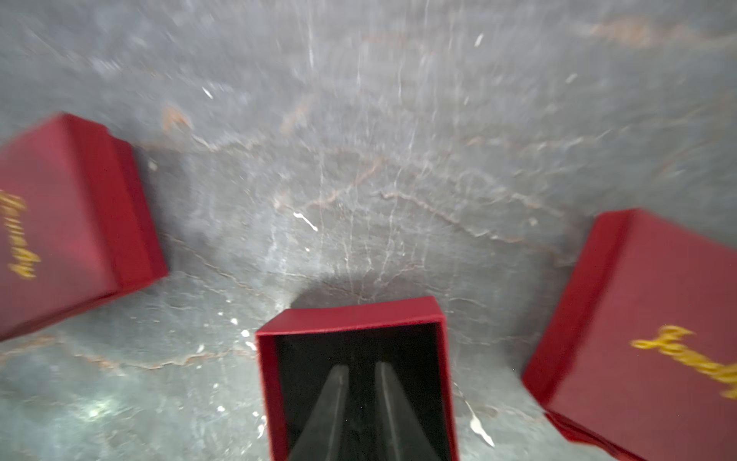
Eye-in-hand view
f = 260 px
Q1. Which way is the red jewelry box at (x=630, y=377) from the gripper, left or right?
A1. right

